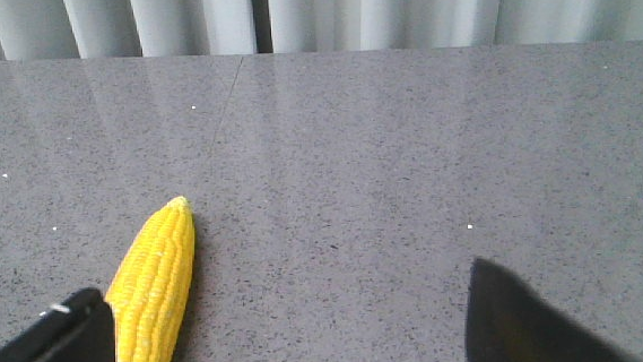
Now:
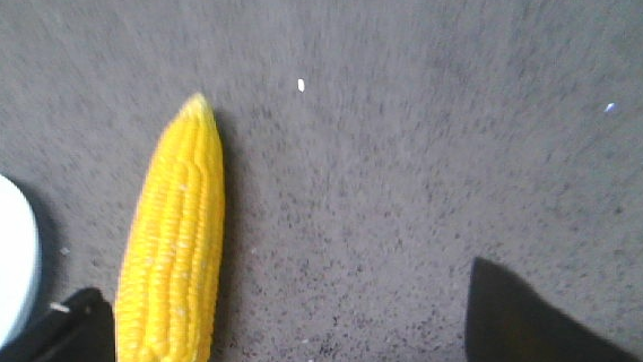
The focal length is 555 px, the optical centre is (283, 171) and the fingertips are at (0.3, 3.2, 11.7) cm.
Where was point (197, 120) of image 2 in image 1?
[177, 211]
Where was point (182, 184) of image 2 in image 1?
[160, 252]
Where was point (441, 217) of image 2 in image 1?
[369, 305]
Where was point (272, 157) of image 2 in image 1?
[235, 252]
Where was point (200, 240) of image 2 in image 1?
[168, 295]
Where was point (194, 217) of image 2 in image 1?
[166, 277]
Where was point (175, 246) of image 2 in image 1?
[148, 295]
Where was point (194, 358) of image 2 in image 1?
out of view
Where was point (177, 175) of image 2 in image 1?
[157, 245]
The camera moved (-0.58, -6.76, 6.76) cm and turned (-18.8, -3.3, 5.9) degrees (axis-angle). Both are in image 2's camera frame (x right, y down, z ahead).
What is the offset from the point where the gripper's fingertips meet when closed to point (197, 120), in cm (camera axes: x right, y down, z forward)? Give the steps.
Match in image 1: (177, 211)
Lens distortion: small
With the camera's turn undone = (177, 211) rotated by (18.8, 3.3, -5.9) degrees = (203, 36)
Parallax in y = 36 - 120 = -84 px
Pixels from centre = 36 - 171 = -135 px
Depth = (focal length · move down - pixels from centre · move ahead) / parallax = (555 · (-6.76) - (-135) · 6.76) / (-84) = (-3751.8 - (-912.6)) / (-84) = -2839.2 / (-84) = 33.8 cm
Right of the camera = (x - centre x) · depth / focal length = (197 - 283) · 33.8 / 555 = -5.2 cm
Down from the camera = (y - centre y) · depth / focal length = (120 - 171) · 33.8 / 555 = -3.1 cm
From the fingertips = (right, down, depth) - fingertips = (-5.2, -3.1, 33.8) - (0.3, 3.2, 11.7) = (-5.5, -6.3, 22.1) cm
Between the fingers? no
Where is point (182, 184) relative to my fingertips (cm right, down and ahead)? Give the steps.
Match in image 1: (160, 252)
Lens distortion: small
With the camera's turn undone = (160, 252) rotated by (18.8, 3.3, -5.9) degrees = (193, 79)
Parallax in y = 79 - 184 = -105 px
Pixels from centre = 79 - 171 = -92 px
Depth = (focal length · move down - pixels from centre · move ahead) / parallax = (555 · (-6.76) - (-92) · 6.76) / (-105) = (-3751.8 - (-621.92)) / (-105) = -3129.88 / (-105) = 29.8 cm
Right of the camera = (x - centre x) · depth / focal length = (182 - 283) · 29.8 / 555 = -5.4 cm
Down from the camera = (y - centre y) · depth / focal length = (184 - 171) · 29.8 / 555 = 0.7 cm
From the fingertips = (right, down, depth) - fingertips = (-5.4, 0.7, 29.8) - (0.3, 3.2, 11.7) = (-5.7, -2.5, 18.1) cm
Between the fingers? no
